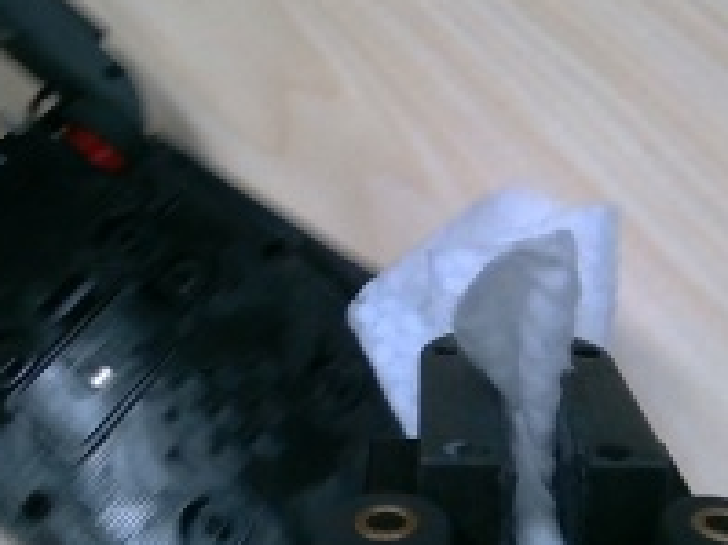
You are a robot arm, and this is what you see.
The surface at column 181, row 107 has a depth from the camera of 209 mm.
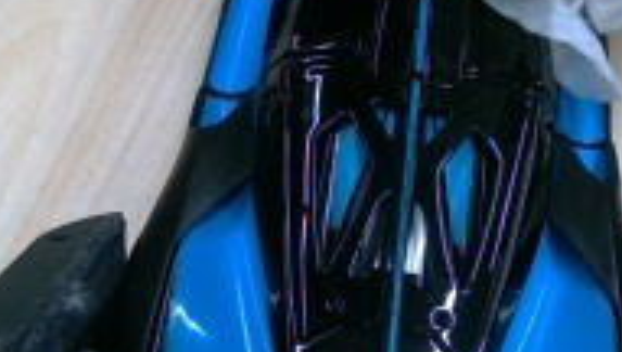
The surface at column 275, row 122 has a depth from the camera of 86 mm.
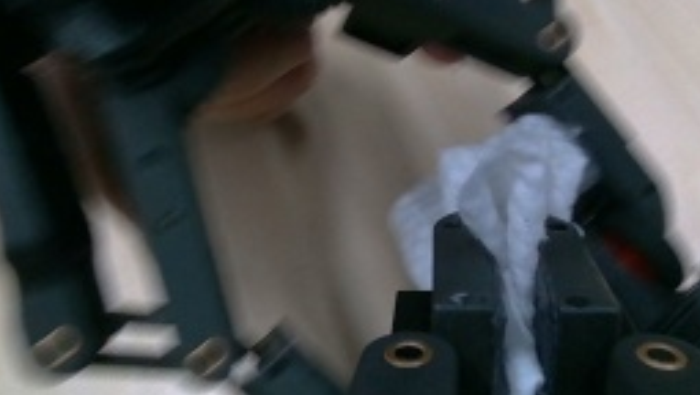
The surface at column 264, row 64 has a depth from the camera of 142 mm.
